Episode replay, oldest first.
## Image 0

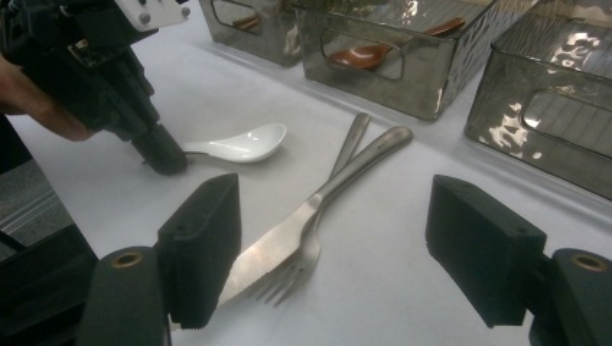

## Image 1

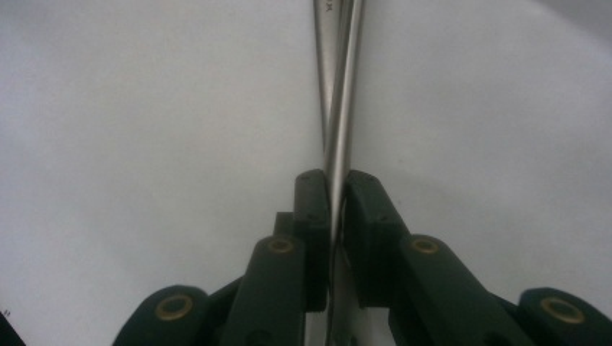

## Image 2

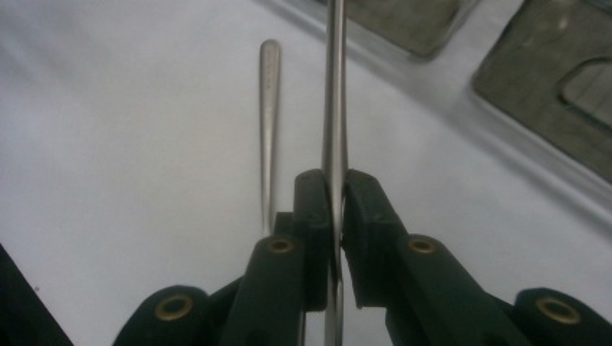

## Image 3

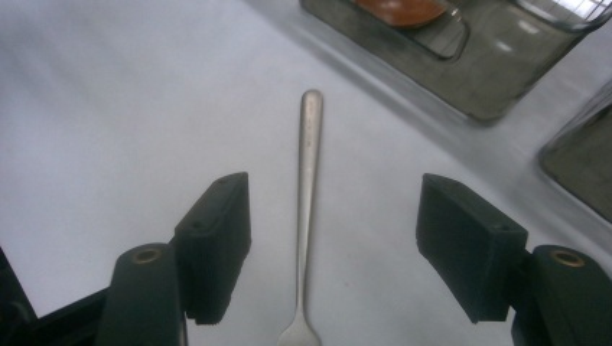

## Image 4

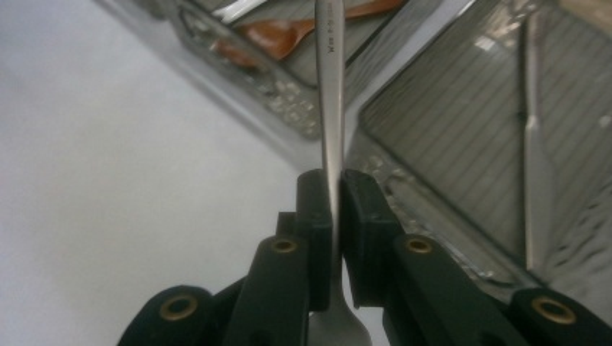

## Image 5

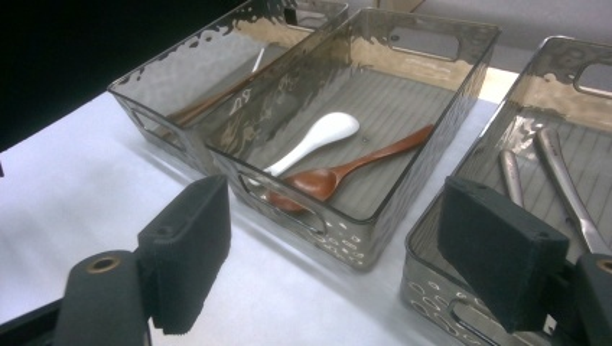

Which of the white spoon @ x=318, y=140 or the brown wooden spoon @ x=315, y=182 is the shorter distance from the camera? The brown wooden spoon.
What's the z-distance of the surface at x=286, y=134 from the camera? Approx. 356 mm.
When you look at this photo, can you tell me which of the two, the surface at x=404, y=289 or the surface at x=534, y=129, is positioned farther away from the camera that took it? The surface at x=534, y=129.
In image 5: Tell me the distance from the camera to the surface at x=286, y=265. Approx. 255 mm.
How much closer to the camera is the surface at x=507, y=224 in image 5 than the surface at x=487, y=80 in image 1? 41 mm.
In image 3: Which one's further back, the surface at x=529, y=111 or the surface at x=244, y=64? The surface at x=244, y=64.
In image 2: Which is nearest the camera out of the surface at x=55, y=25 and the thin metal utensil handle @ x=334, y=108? The thin metal utensil handle @ x=334, y=108.
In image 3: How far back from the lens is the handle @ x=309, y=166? Approx. 180 mm.
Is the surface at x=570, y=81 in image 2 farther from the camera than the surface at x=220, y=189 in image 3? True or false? True.
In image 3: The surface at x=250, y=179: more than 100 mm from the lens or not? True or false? True.
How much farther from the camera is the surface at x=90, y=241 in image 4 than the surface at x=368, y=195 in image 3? 46 mm.
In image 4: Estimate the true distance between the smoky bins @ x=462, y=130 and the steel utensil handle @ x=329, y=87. Approx. 188 mm.
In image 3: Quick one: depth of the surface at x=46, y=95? Approx. 228 mm.
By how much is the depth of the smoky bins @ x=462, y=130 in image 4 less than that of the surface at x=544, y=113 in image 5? 81 mm.
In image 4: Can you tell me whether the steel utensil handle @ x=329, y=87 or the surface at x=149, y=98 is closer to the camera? The steel utensil handle @ x=329, y=87.
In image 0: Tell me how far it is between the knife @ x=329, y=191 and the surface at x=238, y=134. Approx. 116 mm.
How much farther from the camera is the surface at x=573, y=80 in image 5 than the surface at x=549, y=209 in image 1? 186 mm.
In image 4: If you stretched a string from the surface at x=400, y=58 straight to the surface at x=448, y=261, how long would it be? Approx. 229 mm.
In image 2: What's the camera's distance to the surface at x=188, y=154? Approx. 195 mm.
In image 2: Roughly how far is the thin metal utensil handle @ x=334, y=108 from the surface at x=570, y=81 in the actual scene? Approx. 111 mm.
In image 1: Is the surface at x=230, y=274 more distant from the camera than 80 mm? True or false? True.
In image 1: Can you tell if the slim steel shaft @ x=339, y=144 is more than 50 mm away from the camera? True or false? True.
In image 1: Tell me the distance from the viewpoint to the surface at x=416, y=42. Approx. 118 mm.
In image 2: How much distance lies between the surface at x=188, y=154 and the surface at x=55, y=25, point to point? Approx. 163 mm.
